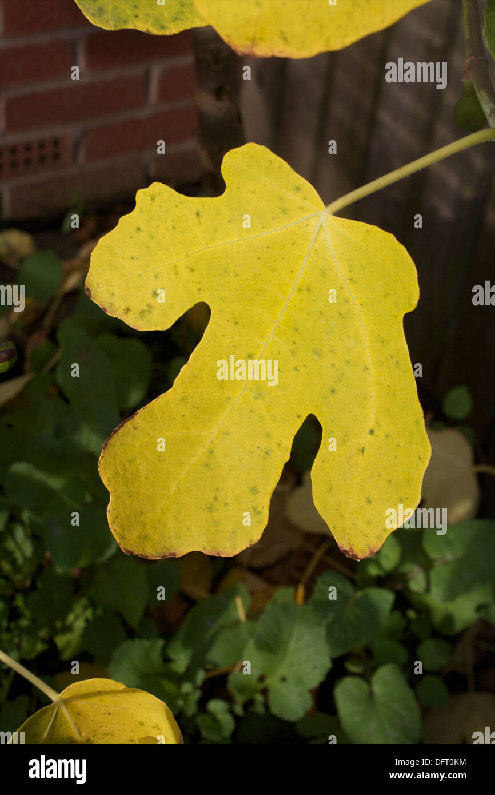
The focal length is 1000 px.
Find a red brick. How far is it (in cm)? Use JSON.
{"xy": [75, 102], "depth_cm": 138.4}
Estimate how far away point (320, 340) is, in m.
0.596
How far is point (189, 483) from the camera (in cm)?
56.2
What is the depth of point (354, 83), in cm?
131.6
